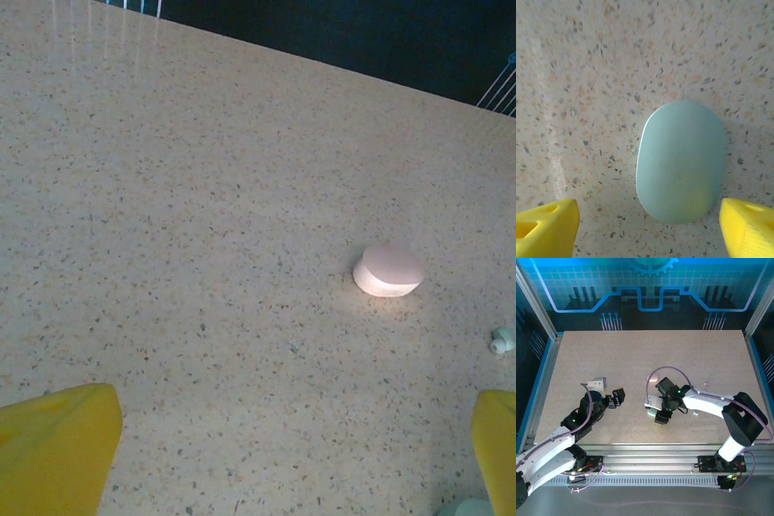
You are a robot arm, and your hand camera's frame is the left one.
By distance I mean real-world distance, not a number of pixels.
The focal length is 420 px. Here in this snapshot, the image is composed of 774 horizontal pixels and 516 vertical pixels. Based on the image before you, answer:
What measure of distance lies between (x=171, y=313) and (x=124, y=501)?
0.109 m

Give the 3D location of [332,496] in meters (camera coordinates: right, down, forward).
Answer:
(0.043, 0.139, 0.239)

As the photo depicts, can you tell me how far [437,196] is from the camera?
1.509ft

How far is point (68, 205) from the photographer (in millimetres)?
306

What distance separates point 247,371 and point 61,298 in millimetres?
123

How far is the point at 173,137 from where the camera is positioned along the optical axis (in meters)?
0.383

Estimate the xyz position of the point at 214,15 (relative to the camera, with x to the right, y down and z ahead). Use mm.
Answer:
(-52, -295, 509)

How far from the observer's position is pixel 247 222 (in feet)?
1.138

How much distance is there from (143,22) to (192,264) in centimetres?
33.9

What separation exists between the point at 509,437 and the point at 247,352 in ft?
0.702

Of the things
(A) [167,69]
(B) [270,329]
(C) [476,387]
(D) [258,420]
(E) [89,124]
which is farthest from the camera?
(A) [167,69]

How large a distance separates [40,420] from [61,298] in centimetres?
20.5

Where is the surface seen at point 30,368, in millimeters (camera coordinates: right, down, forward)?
(-123, 60, 236)

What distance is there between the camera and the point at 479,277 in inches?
15.67

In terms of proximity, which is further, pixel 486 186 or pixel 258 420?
pixel 486 186

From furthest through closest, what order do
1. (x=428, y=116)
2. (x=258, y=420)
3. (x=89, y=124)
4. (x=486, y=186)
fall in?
(x=428, y=116) > (x=486, y=186) > (x=89, y=124) > (x=258, y=420)

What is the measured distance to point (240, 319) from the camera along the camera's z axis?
291mm

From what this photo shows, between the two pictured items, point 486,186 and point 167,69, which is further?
point 486,186

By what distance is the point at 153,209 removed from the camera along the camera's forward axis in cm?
32.7

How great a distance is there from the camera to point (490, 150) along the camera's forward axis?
1.883ft

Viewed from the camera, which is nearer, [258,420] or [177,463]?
[177,463]

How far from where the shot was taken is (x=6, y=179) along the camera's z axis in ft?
0.998

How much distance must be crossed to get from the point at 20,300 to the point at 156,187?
13.1 centimetres
